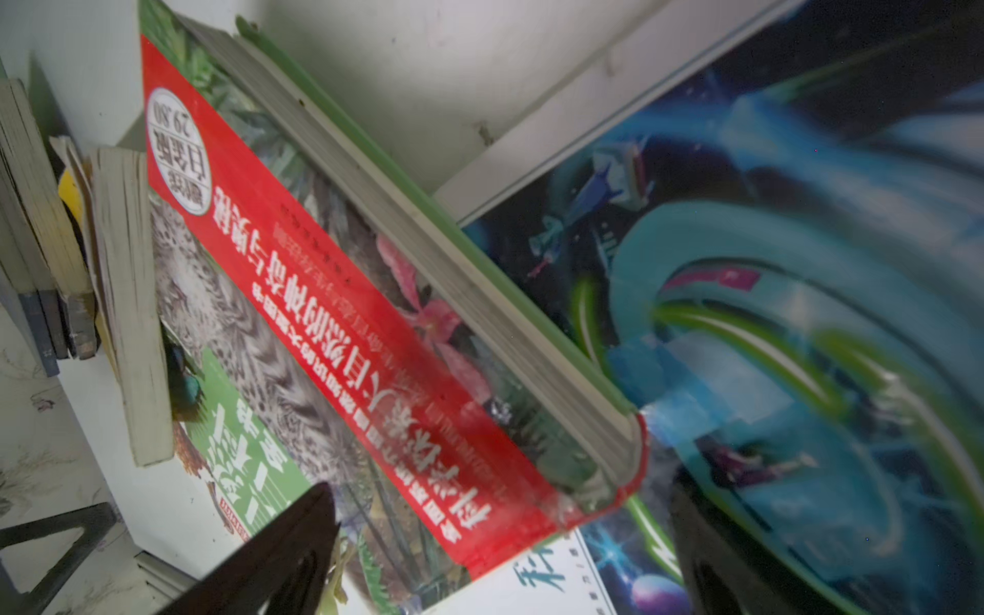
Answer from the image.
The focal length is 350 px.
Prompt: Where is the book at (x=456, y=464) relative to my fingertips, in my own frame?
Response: left: 11 mm; up: 9 mm; forward: 4 mm

